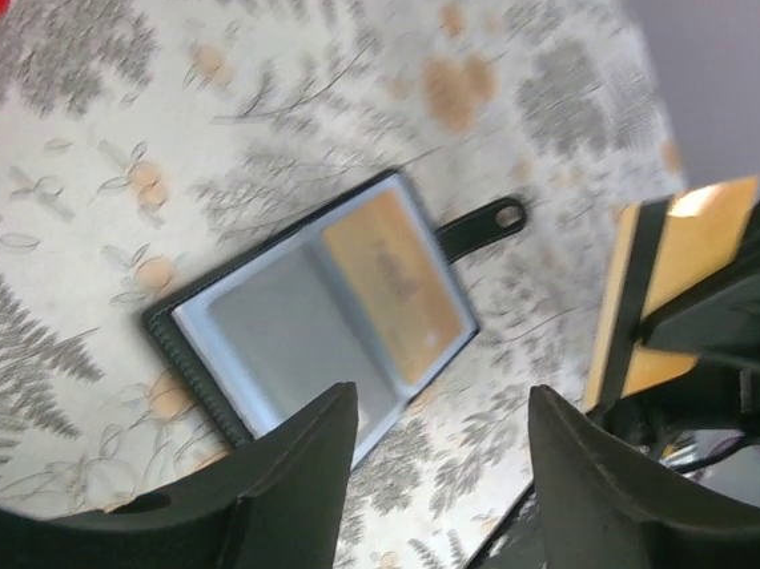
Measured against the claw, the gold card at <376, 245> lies left.
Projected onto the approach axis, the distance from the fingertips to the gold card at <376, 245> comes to 120 millimeters.
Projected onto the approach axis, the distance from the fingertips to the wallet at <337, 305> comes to 83 millimeters.
